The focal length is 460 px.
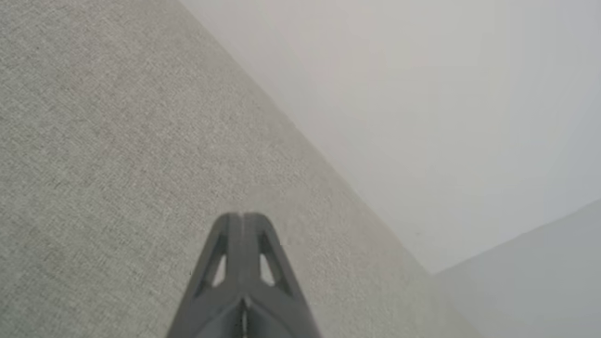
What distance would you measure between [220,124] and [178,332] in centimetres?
26.0

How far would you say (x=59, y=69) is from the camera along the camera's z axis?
0.226 m

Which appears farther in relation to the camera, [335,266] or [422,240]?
[422,240]

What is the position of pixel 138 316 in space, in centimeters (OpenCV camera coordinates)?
(-6.8, 6.2, 18.8)

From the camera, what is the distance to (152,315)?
193 mm

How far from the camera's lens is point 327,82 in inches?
26.97

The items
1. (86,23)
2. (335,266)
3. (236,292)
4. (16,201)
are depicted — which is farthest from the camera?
(335,266)

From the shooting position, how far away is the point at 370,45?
65.1 centimetres

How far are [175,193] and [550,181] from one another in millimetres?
687

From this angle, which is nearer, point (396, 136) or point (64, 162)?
point (64, 162)

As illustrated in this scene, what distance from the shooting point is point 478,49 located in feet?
2.121

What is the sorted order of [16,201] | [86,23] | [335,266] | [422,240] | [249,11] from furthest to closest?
1. [422,240]
2. [249,11]
3. [335,266]
4. [86,23]
5. [16,201]

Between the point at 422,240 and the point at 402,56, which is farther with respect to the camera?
the point at 422,240

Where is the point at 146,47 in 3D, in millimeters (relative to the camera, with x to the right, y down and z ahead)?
(-108, -85, 304)

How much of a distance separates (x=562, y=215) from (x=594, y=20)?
325mm

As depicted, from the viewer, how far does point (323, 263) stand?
0.324 metres

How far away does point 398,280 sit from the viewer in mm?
424

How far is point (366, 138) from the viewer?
2.406 feet

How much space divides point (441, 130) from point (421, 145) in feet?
0.125

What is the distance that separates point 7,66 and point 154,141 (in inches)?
3.29

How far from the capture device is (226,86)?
37.0cm

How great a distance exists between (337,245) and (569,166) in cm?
54.1

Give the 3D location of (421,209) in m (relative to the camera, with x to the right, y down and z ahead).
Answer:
(0.203, 0.067, 0.802)
